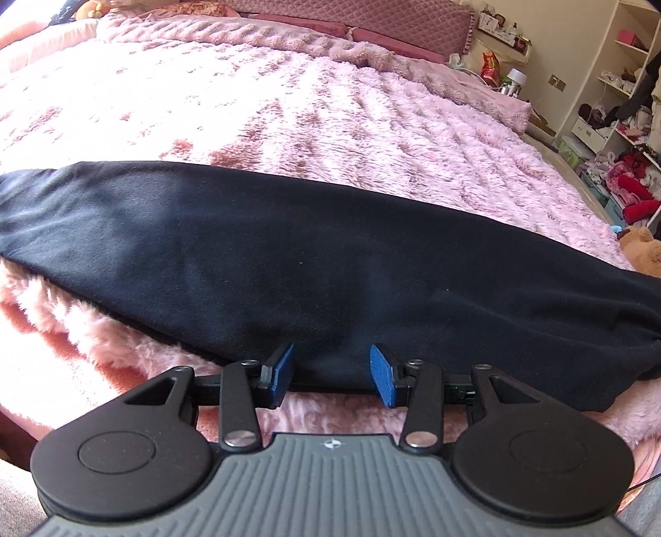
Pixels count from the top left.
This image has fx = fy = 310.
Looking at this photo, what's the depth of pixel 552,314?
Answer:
about 9.4 in
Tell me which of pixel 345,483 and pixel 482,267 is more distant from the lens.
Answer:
pixel 482,267
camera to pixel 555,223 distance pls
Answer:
about 14.5 in
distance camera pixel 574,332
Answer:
about 8.9 in
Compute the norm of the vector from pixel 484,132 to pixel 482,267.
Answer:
about 16.9 in
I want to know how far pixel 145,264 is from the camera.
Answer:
about 7.3 in
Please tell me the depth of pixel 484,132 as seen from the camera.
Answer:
about 20.8 in
